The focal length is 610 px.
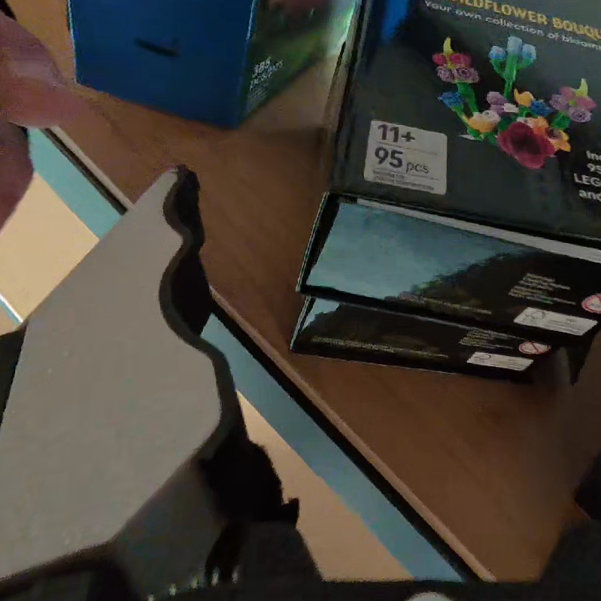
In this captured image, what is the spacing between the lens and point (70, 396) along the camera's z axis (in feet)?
0.278

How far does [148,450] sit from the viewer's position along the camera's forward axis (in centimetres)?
7.6

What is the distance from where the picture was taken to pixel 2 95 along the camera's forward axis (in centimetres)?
15.0

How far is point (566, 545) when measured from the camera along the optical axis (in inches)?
2.32

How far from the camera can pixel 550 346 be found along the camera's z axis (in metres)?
0.231

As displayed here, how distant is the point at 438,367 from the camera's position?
10.41 inches
